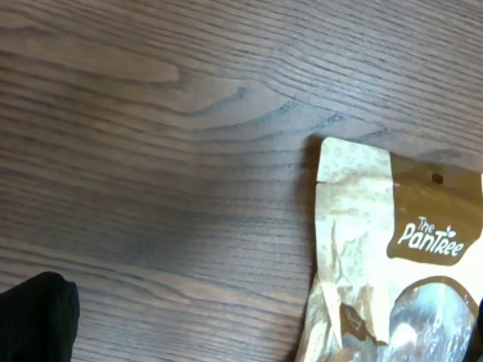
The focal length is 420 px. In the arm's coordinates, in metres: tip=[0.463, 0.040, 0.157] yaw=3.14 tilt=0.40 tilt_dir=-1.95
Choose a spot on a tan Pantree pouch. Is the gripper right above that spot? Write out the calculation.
Tan Pantree pouch: pixel (420, 220)
Where the gripper would land: (230, 183)
Offset right in the picture ≈ 0.105 m
Offset up in the picture ≈ -0.017 m
Picture right, in the arm's axes = (cos(yaw), sin(yaw)) = (cos(3.14), sin(3.14)) = (-1.000, 0.002)
Picture up, in the arm's axes = (-sin(yaw), cos(yaw)) = (-0.002, -1.000)
Move = offset right × picture right + offset up × picture up = 0.105 × (-1.000, 0.002) + (-0.017) × (-0.002, -1.000) = (-0.105, 0.017) m
Target = tip + move = (0.463, 0.040) + (-0.105, 0.017) = (0.358, 0.057) m
Length of the move = √((-0.105)² + 0.017²) = 0.106 m
Lined up (within 0.02 m)? 0.106 ≥ 0.02, so no
